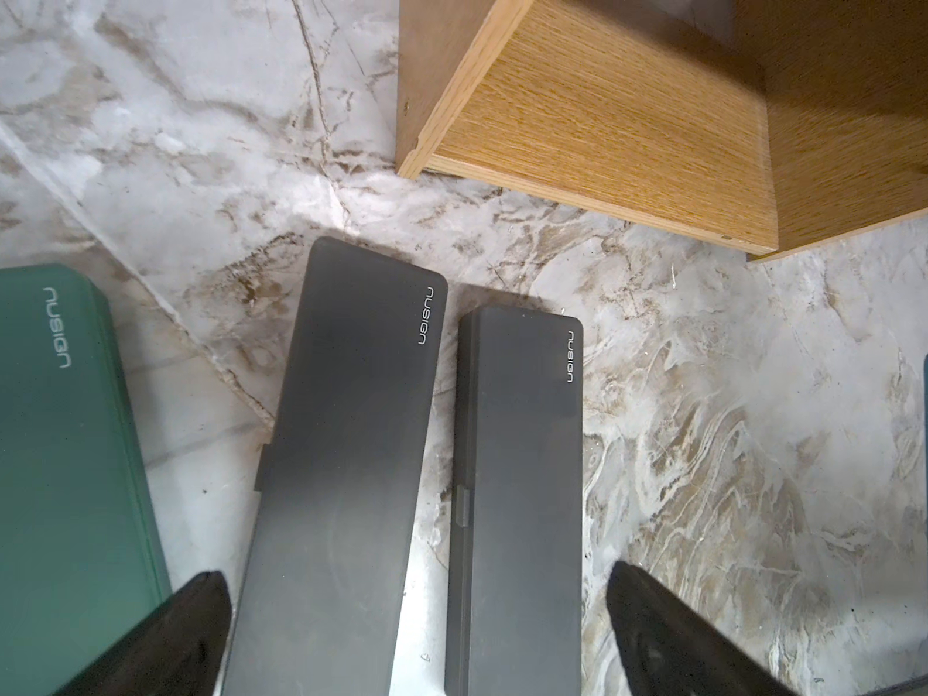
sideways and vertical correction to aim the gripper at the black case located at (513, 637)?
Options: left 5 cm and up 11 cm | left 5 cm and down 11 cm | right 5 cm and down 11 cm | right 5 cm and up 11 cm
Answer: right 5 cm and down 11 cm
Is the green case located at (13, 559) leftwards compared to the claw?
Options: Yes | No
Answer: Yes
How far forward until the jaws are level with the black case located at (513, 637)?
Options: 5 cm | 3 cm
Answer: 5 cm
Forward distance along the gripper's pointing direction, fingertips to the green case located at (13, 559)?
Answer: 3 cm
